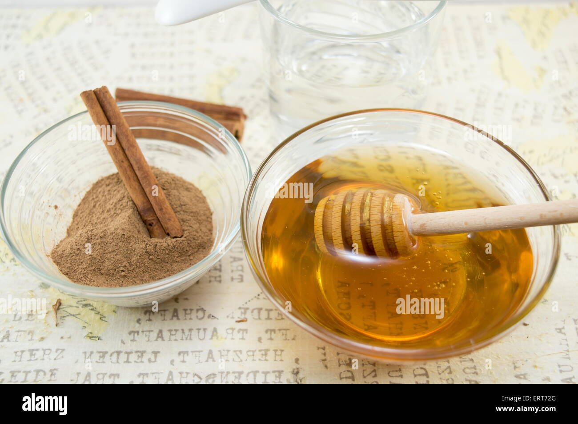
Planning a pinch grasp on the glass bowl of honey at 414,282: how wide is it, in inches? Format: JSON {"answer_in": 5}
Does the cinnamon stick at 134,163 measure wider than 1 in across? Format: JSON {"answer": false}
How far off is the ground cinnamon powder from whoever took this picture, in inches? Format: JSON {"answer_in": 13}
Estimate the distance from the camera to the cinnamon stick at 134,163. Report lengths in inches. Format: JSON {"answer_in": 13}
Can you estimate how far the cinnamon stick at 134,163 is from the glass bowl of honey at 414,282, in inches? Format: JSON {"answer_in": 5}
